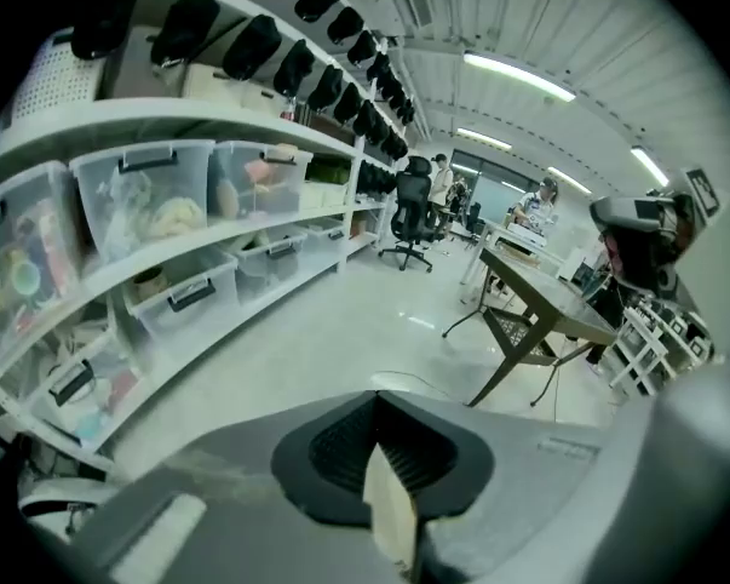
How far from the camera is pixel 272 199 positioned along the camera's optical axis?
683mm

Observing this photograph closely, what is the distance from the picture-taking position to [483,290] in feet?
3.060

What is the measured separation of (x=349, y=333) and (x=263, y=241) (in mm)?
719

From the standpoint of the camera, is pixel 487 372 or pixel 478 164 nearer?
pixel 487 372

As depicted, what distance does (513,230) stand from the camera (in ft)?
4.346

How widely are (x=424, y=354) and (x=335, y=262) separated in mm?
975

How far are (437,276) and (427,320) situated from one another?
0.885 metres

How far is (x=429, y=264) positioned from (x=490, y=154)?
3.948 meters

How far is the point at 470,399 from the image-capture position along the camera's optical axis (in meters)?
0.779

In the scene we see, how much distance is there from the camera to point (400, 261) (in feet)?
7.095

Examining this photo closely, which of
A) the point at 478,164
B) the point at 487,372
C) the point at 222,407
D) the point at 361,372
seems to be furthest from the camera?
the point at 478,164

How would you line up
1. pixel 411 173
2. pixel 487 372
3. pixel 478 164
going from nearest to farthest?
pixel 487 372 < pixel 411 173 < pixel 478 164

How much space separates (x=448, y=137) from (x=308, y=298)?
5.026 m

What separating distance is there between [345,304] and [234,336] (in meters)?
0.716

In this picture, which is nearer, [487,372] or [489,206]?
[487,372]

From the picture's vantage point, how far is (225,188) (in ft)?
1.654

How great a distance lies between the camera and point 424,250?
9.057ft

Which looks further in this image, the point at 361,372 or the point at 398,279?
the point at 398,279

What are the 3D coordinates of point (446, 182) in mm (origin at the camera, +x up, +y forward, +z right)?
(1852, 2658, 1347)

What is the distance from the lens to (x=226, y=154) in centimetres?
42.2

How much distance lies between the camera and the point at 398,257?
2243mm

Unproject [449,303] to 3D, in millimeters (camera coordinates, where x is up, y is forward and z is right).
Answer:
(-101, 1540, 759)

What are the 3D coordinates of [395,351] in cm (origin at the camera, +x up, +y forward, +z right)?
(-33.6, 98.1, 16.9)
